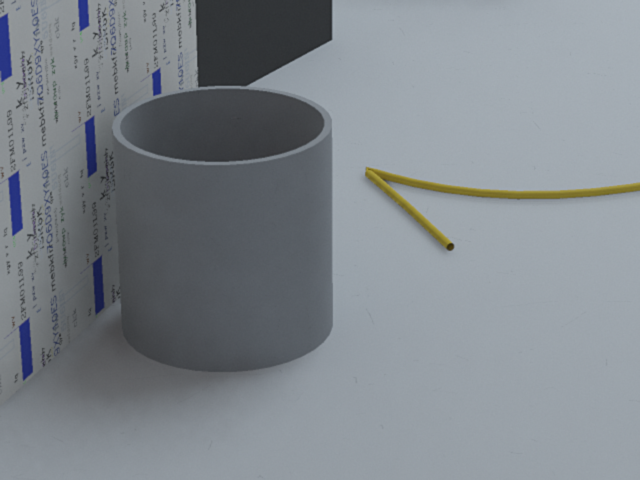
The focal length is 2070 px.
**Question:** From this vantage point, how far off is point (249, 67)?
**Answer:** 109.5 centimetres.

**Question:** camera to point (317, 38) distance pls
**Answer:** 115.1 centimetres.

**Question:** Depth reading at point (335, 144)?
**Answer:** 102.0 centimetres.

**Question:** Which is farther out, point (337, 145) or point (55, 193)?
**Answer:** Point (337, 145).

**Question:** Could you estimate how far the mug located at (224, 227) is from the camera?
**Answer:** 77.7 centimetres.

